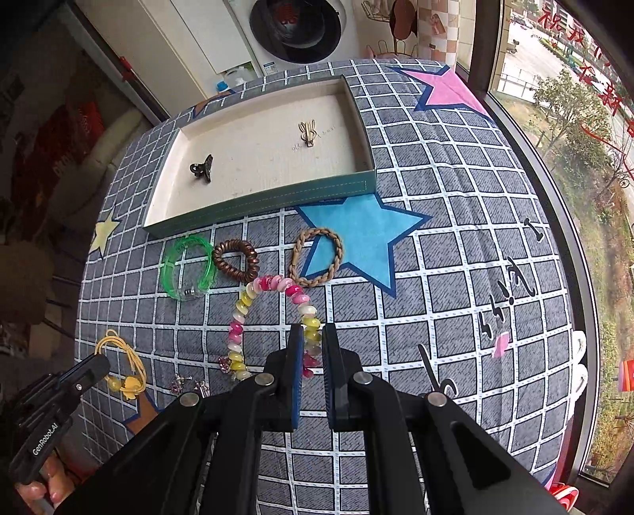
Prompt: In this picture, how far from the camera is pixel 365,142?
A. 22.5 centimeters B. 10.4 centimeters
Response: A. 22.5 centimeters

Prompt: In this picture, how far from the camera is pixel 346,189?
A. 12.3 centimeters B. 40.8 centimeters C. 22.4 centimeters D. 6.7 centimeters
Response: C. 22.4 centimeters

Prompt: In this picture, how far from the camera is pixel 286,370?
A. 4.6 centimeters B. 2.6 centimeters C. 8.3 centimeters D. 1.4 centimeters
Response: C. 8.3 centimeters

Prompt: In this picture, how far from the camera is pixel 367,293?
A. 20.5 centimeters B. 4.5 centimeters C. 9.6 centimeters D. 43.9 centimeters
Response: A. 20.5 centimeters

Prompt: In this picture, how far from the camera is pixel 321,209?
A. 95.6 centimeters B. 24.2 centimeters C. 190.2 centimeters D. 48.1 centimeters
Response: B. 24.2 centimeters

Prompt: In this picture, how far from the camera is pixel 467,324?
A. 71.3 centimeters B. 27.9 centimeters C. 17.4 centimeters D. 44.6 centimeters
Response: C. 17.4 centimeters

